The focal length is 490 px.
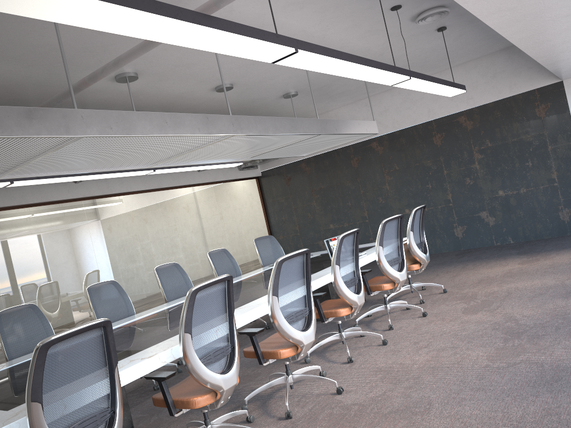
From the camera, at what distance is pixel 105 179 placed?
332 inches

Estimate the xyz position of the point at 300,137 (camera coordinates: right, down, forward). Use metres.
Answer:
(0.19, -0.94, 6.05)

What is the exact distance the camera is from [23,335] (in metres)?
4.66

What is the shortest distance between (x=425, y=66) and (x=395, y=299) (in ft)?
13.8

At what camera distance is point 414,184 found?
9776 millimetres

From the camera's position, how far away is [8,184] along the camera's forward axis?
547 cm

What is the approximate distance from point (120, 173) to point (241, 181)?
196 inches

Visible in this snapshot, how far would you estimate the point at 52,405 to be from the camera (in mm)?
2370

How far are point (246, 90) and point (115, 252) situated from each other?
361 centimetres

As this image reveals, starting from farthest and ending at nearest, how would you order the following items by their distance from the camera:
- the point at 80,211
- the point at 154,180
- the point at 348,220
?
1. the point at 348,220
2. the point at 154,180
3. the point at 80,211

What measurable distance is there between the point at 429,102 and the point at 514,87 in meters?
1.49

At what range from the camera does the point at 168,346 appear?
3396mm

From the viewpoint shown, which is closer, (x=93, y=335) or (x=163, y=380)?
(x=93, y=335)

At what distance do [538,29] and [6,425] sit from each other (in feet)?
16.1

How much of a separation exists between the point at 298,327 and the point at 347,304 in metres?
1.11

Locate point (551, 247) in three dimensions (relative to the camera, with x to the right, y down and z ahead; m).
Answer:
(4.13, 0.52, 7.68)

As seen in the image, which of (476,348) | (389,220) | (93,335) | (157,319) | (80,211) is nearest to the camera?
(93,335)

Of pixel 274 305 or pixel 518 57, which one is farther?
pixel 518 57

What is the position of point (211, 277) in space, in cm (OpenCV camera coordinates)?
(-152, 131, 1015)

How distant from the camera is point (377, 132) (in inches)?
290

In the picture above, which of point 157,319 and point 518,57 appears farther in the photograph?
point 518,57

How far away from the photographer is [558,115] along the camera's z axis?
8207mm

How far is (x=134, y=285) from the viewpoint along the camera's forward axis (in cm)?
865
